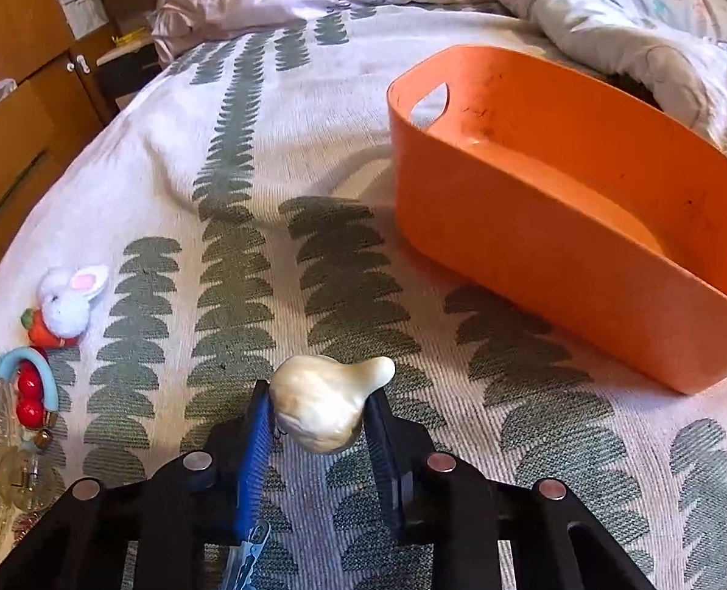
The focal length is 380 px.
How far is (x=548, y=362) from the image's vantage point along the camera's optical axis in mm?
133

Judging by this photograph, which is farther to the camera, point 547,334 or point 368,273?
point 368,273

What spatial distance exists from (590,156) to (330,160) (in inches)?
6.84

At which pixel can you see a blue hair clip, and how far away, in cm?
(238, 589), 9.5 cm

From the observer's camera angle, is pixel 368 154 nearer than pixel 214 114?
Yes

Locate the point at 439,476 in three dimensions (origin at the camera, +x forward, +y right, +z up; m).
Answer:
(0.074, 0.017, -0.039)

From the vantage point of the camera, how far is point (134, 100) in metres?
0.44

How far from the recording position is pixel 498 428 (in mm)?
119

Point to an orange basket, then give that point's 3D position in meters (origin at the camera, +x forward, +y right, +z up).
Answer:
(598, 248), at (0.096, 0.070, 0.014)

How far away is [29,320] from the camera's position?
15.2 cm

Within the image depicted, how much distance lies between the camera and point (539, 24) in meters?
0.42

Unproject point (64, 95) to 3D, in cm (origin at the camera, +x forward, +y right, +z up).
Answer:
(89.6, -104.8, 73.9)

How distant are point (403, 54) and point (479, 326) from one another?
383 mm

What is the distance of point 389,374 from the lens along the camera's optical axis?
0.382 feet

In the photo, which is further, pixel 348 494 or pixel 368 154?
pixel 368 154

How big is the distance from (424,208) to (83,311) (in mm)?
184

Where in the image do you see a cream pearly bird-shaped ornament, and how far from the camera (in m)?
(324, 415), 0.107 m

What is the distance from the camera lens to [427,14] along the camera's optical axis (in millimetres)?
457

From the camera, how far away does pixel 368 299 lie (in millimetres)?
172

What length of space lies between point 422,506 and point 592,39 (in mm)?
497
